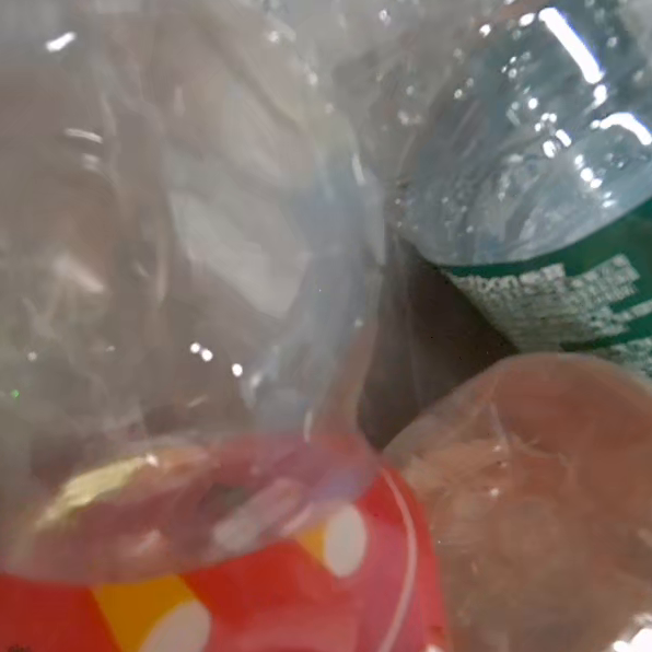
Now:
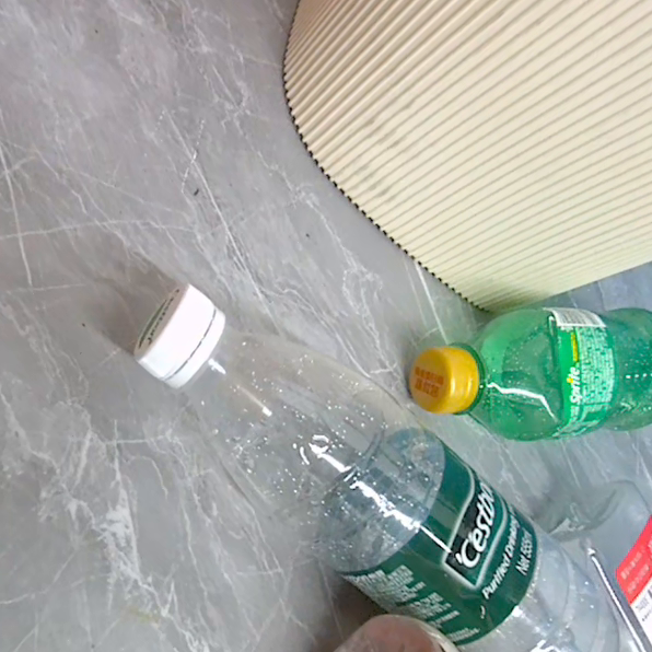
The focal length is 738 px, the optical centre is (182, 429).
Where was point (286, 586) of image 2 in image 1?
[323, 293]
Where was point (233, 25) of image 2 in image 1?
out of view
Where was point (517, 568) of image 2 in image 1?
out of view
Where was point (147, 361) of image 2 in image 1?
out of view
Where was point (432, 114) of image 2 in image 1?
out of view
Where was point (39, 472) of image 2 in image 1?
out of view
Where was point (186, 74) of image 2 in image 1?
out of view
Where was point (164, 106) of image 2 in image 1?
out of view
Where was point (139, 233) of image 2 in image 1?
out of view
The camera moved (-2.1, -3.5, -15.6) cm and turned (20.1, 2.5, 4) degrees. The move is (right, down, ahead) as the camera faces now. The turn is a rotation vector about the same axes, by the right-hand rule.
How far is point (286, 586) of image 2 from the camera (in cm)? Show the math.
In image 1: (323, 293)
Lens distortion: small, but non-square pixels can throw off triangulation
Estimated depth ≈ 30.2 cm
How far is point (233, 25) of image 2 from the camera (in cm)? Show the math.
In image 1: out of view, so can't triangulate
Estimated depth ≈ 36.3 cm
